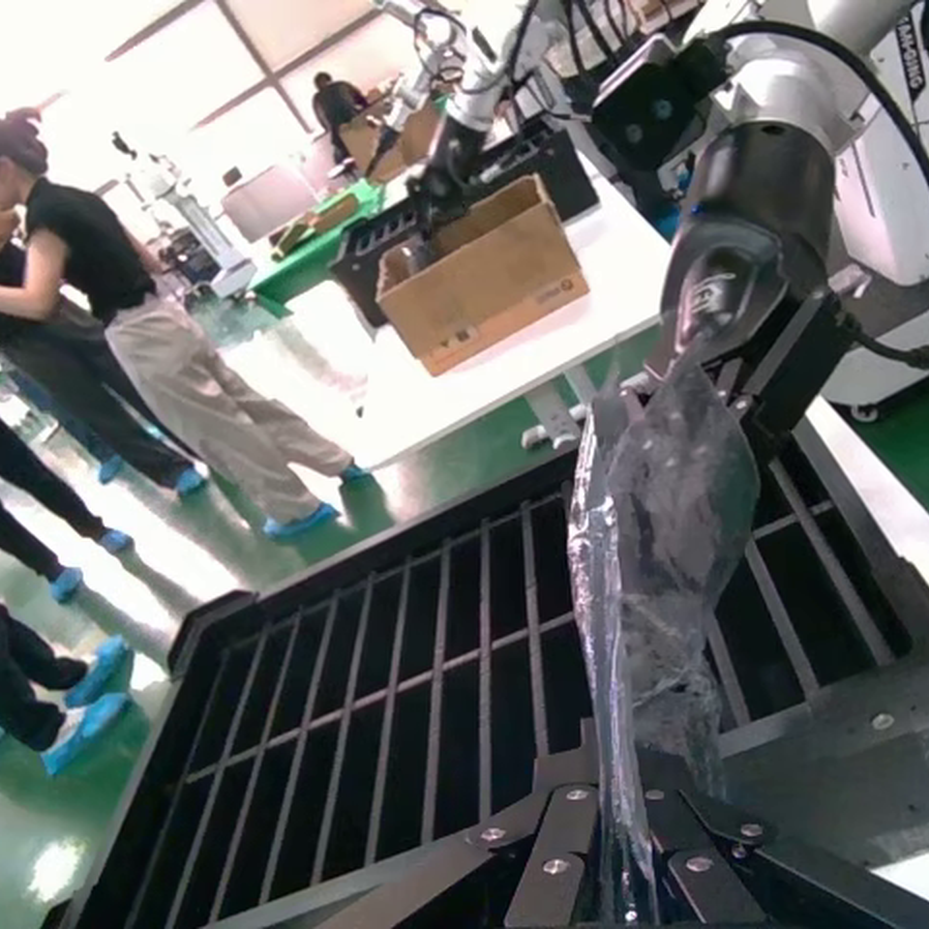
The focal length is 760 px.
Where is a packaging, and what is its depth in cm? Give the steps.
Position in the image: (506, 271)
Edge pixels: (394, 323), (562, 231)
Size in pixels = sqrt((562 - 394)**2 + (323 - 231)**2) = 192 px
Physical size ~ 30.2 cm
Distance = focal length * physical size / size in pixels = 760 * 30.2 / 192 = 119.5 cm
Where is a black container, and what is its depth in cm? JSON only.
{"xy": [359, 711], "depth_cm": 54.9}
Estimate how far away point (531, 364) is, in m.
1.137
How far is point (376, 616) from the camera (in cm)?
63.6
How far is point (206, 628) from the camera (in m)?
0.693
